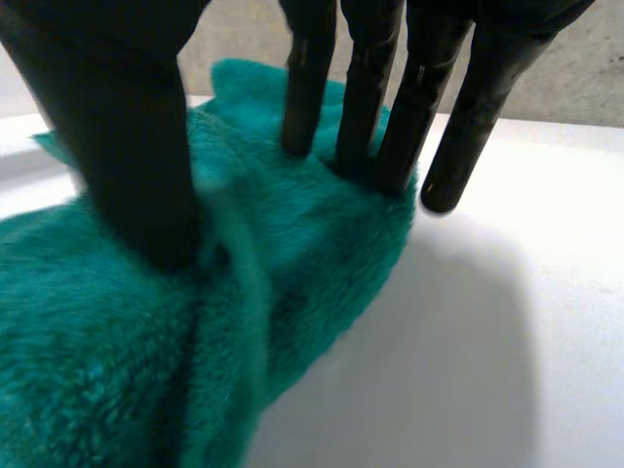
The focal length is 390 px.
(1) Please tell me the depth of the spot at pixel (599, 131) as seen from the camera. [cm] Digits only.
Solution: 46.0
(2) So how far away from us is the spot at pixel (200, 97) in this picture, in cm? Digits only.
Solution: 76.0
(3) Where along the depth axis is the spot at pixel (498, 143), counting from the camera, in cm? Digits only.
Solution: 43.6
(4) Estimate the real-world distance between the spot at pixel (200, 97) and the spot at pixel (607, 144). [cm] Digits only.
Solution: 66.6
(5) What is the depth value of the spot at pixel (525, 136), in cm? Digits only.
Solution: 45.4
(6) When you look at this picture and think about how far things are from the camera, which would you say is nearer, the spot at pixel (607, 144) or the spot at pixel (559, 111)?
Solution: spot at pixel (607, 144)
(7) Estimate the camera's range to the spot at pixel (200, 33). [cm] Digits only.
Solution: 71.7
